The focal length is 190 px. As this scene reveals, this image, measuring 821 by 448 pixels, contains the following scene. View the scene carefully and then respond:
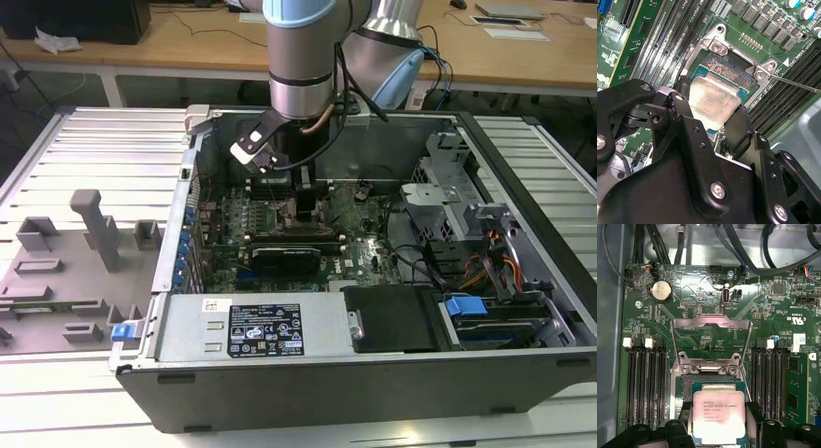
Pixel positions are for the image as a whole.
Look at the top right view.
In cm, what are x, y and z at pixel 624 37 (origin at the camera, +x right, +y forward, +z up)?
(-7.2, 15.4, 6.4)

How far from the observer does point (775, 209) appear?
0.225 ft

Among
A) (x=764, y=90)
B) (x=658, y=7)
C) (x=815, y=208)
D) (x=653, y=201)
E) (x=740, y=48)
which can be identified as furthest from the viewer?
(x=764, y=90)

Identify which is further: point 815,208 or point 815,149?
point 815,149

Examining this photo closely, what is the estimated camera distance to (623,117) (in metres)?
0.094

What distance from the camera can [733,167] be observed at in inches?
3.48

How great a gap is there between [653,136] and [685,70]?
0.275 ft

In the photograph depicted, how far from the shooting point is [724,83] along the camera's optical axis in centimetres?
14.1

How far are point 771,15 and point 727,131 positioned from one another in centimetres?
9.7

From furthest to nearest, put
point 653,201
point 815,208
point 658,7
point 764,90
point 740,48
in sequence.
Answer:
point 764,90 > point 740,48 > point 658,7 > point 815,208 > point 653,201

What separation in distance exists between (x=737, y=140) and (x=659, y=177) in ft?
0.264

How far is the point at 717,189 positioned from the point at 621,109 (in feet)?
0.172

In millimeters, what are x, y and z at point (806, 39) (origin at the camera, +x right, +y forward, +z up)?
(81, 157, 60)

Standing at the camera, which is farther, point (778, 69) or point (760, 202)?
point (778, 69)

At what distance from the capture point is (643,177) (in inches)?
2.35

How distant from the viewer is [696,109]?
0.148 m

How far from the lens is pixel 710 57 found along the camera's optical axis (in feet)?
0.524

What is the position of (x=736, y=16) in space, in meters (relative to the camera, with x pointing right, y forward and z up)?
(0.022, 0.146, 0.076)

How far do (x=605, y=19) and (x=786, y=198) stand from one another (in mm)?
176

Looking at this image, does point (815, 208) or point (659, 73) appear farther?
point (659, 73)

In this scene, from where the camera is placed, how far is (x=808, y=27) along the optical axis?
15.2 cm

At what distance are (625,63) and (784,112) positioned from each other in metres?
0.158

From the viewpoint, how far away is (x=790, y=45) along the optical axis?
15.3 cm
